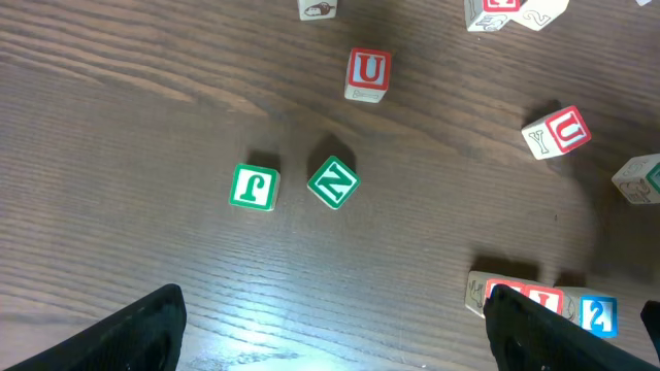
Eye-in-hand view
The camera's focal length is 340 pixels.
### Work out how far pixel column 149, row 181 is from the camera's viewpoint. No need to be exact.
About 0.26 metres.

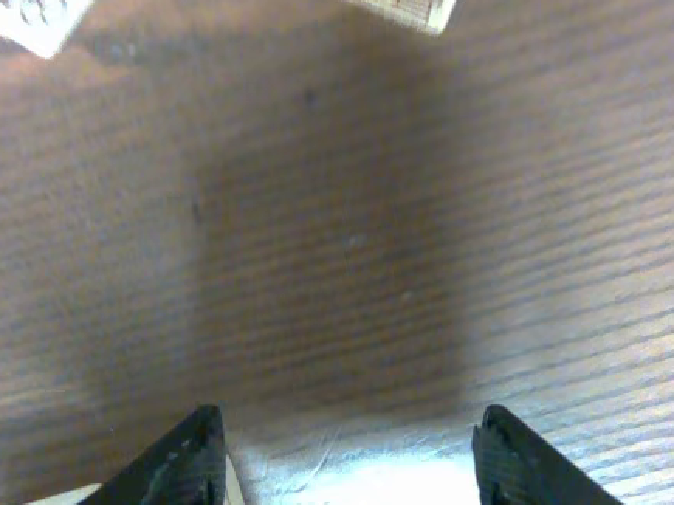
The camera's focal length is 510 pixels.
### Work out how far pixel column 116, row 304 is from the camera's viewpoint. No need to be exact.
About 0.12 metres.

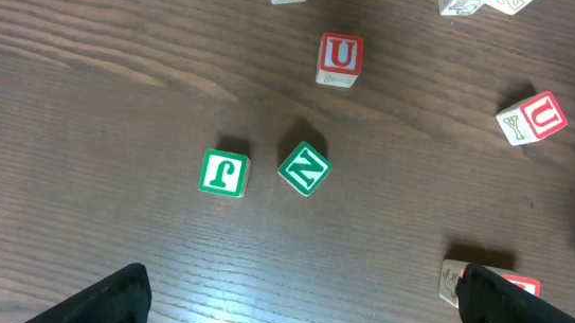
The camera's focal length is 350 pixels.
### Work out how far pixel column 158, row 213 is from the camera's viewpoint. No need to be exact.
About 0.27 metres.

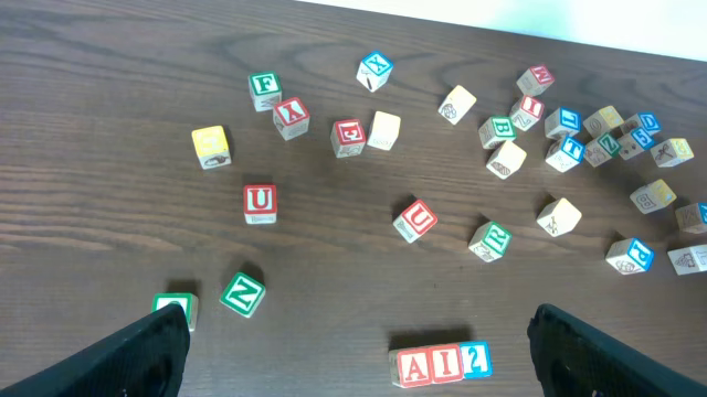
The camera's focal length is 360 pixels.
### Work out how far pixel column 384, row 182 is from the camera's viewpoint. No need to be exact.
About 0.42 metres.

